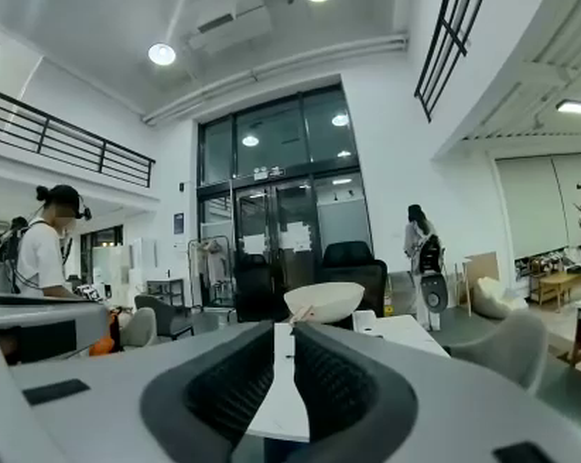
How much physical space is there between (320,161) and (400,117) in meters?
1.628

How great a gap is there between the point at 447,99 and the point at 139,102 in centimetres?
629.1

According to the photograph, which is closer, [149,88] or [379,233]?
[379,233]

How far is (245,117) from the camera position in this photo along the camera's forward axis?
14.524ft

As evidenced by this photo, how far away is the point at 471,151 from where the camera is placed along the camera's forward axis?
2.764m

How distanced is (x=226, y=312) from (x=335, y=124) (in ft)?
13.961

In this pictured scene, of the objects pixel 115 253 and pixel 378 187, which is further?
pixel 115 253

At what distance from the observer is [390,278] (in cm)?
297.1

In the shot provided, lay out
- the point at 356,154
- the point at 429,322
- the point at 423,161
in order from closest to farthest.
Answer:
the point at 429,322, the point at 423,161, the point at 356,154

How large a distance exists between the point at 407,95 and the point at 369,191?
196.5cm

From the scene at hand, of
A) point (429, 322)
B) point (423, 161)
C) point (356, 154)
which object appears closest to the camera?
point (429, 322)

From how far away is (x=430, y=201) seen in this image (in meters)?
2.961

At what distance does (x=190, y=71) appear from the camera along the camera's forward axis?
12.149 ft

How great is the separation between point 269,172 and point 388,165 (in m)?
2.142

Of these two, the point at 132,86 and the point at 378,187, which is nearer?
the point at 378,187

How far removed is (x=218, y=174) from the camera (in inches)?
177.40

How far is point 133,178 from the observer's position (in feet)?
13.202

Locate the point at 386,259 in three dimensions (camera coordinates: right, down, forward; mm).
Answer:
(1469, 433, 3111)

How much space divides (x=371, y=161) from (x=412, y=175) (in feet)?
2.295

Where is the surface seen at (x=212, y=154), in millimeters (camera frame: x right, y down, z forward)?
(-1813, -1783, 4607)

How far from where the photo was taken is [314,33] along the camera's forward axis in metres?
3.376

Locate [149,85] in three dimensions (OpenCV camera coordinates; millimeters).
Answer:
(-3514, -3592, 4024)

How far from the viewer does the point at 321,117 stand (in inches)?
153.43
